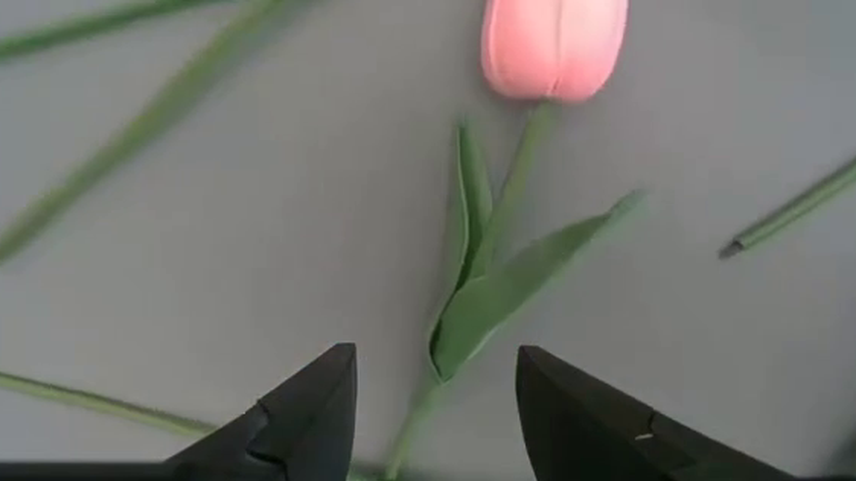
From the long leaf at pixel [491, 297], is the gripper toward the left or right edge of the image?
(a) right
(b) left
b
Does a forward translation of 2 cm carry the gripper's fingertips past the point level with the long leaf at pixel [491, 297]?
(a) No
(b) Yes
a
